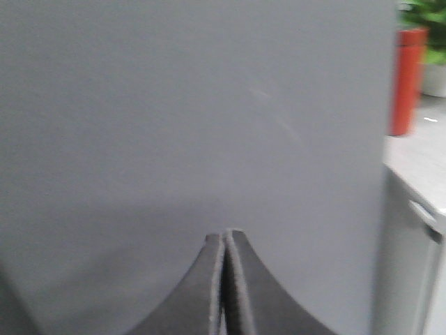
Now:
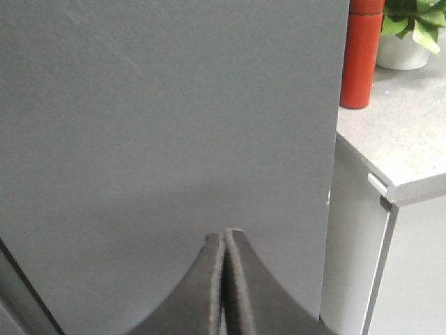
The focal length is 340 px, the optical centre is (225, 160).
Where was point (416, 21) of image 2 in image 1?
out of view
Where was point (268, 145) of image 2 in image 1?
[402, 221]
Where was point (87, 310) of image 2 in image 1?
hidden
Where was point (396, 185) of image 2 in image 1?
out of view
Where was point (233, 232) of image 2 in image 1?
on the gripper
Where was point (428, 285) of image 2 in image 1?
out of view
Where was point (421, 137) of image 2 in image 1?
out of view
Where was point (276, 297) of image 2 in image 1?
on the gripper
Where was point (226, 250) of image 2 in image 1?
on the gripper
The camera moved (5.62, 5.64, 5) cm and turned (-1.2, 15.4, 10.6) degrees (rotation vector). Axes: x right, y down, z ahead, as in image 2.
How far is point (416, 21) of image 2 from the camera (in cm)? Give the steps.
Match in image 1: out of view, so can't triangulate
Estimated depth ≈ 70.2 cm
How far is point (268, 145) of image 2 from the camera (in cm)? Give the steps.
Match in image 1: (402, 221)
Lens distortion: small
With the camera's turn undone = (402, 221) rotated by (1.2, -15.4, -10.6) degrees = (305, 186)
Disparity in y = 186 - 145 = 41 px
Pixels from centre = 186 - 160 = 26 px
Depth = (focal length * move down - pixels from centre * move ahead) / disparity = (340 * 5.64 - 26 * 5) / 41 = (1917.6 - 130) / 41 = 1787.6 / 41 = 43.6 cm
